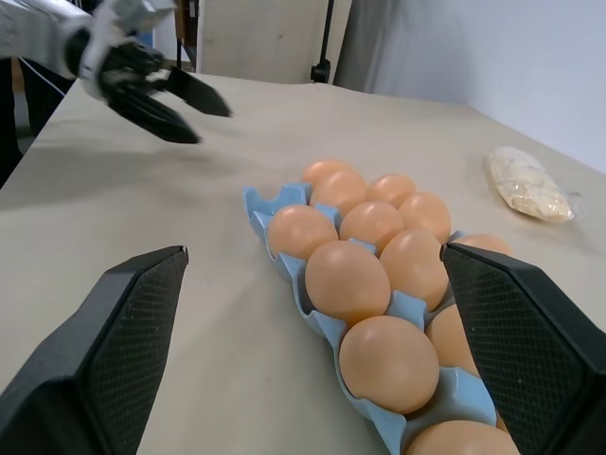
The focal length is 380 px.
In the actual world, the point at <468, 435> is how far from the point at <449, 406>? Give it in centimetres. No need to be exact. 2 cm
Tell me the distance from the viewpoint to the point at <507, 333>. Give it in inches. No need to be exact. 3 in
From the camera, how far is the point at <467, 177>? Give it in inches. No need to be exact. 19 in
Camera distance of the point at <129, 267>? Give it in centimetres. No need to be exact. 8 cm
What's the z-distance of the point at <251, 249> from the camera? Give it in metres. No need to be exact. 0.29 m
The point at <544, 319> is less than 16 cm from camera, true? yes
